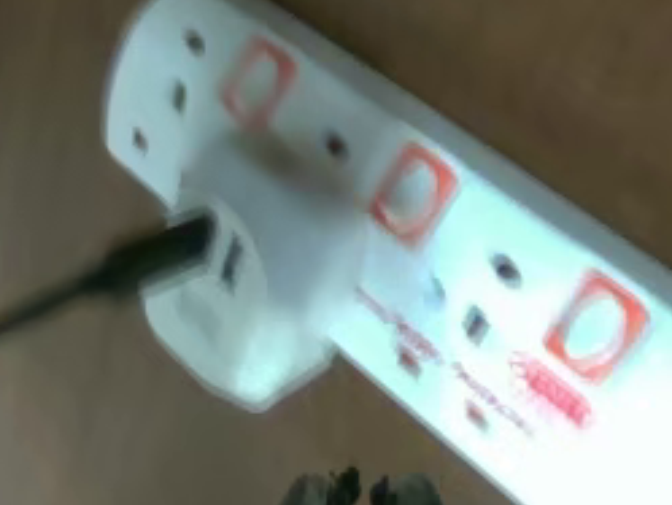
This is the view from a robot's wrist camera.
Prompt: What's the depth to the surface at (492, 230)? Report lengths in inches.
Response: 8.3 inches, roughly.

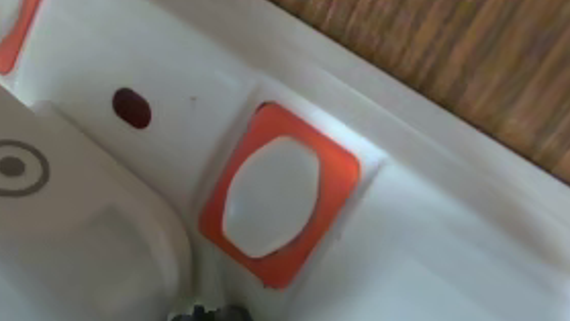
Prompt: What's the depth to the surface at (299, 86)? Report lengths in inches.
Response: 3.4 inches, roughly.

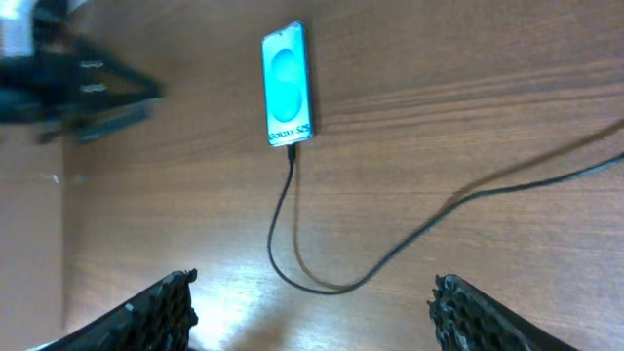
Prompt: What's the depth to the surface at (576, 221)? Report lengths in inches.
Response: 9.7 inches, roughly.

